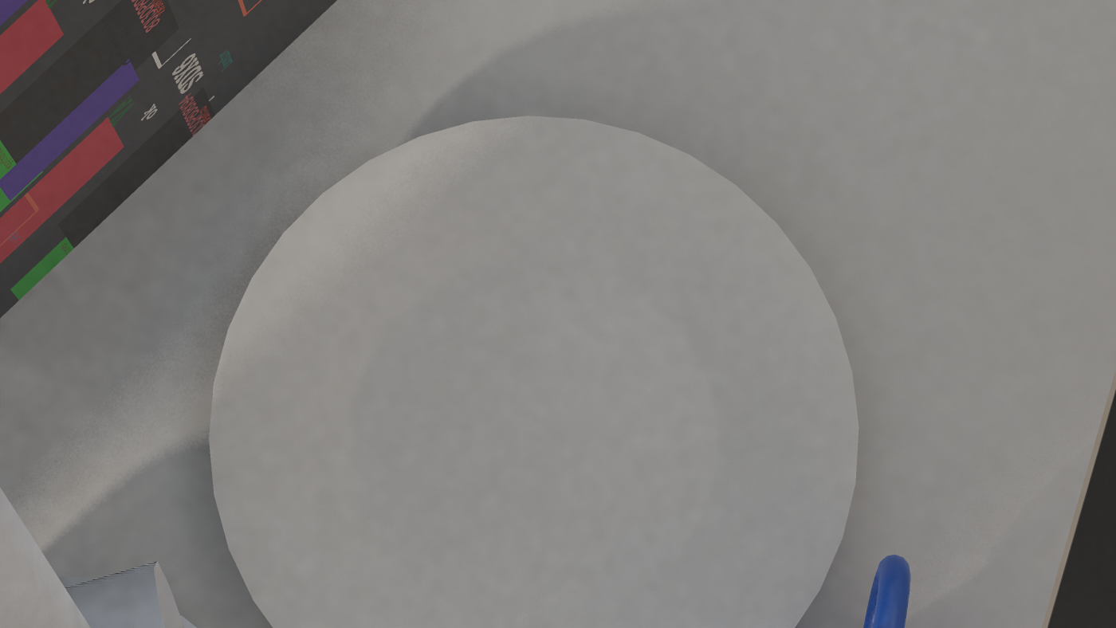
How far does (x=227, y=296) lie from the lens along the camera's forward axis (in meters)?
1.294

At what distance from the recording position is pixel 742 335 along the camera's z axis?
4.202 feet

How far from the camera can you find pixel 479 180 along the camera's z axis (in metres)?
1.286

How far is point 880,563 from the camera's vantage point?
1.226m

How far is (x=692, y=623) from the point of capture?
4.144 ft

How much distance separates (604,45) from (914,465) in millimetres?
179

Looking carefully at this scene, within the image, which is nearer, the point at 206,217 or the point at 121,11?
the point at 121,11

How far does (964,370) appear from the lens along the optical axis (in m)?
1.289

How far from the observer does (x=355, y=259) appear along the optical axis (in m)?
1.283

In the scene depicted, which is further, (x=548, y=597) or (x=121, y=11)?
(x=548, y=597)

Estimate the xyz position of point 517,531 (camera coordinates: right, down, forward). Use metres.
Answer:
(-0.013, 0.072, 1.276)

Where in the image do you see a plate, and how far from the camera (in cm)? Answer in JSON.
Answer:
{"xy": [533, 395], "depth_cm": 128.4}

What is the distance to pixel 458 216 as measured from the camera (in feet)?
4.225

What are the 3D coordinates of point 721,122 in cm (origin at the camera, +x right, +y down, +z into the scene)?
(5.6, -6.5, 130.4)

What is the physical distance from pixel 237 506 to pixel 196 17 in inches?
6.75

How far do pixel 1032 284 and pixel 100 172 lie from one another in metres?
0.315

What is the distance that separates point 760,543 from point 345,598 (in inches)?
5.46
